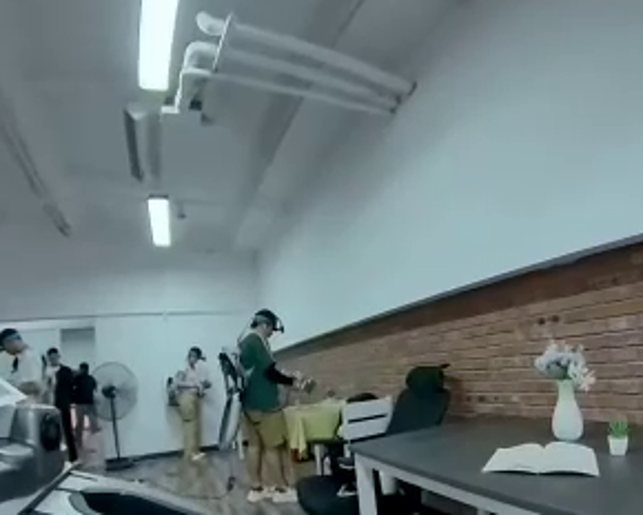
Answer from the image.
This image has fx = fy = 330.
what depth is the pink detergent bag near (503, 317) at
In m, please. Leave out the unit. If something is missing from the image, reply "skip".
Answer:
skip
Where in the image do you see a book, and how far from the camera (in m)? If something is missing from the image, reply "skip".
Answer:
(544, 458), 0.65m
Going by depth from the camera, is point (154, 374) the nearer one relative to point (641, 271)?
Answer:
nope
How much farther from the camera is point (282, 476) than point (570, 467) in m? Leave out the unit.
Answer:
1.82
